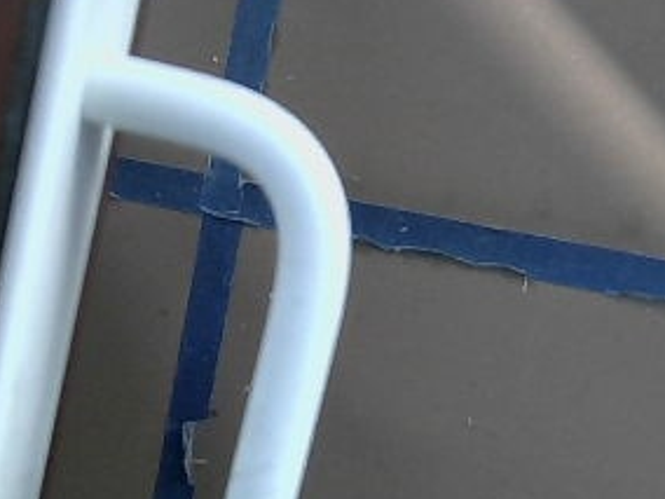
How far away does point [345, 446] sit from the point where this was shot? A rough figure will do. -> 0.25 m, roughly.
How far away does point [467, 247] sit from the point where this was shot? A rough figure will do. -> 0.25 m, roughly.
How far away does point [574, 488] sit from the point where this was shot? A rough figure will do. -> 0.25 m, roughly.
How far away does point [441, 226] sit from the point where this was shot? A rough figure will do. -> 0.25 m, roughly.
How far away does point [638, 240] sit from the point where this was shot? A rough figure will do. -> 0.25 m, roughly.
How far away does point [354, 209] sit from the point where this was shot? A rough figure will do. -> 0.25 m, roughly.
